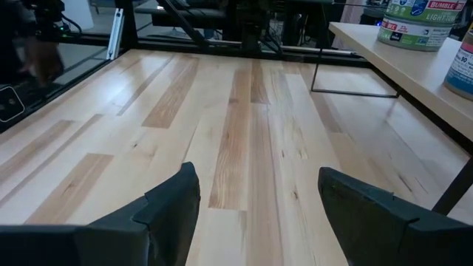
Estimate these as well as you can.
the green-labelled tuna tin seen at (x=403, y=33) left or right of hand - right
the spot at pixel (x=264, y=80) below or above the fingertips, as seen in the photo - above
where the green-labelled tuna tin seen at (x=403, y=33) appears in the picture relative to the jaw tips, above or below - above
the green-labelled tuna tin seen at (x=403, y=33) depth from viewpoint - 0.320 m
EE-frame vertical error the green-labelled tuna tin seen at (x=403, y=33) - up 0.072 m
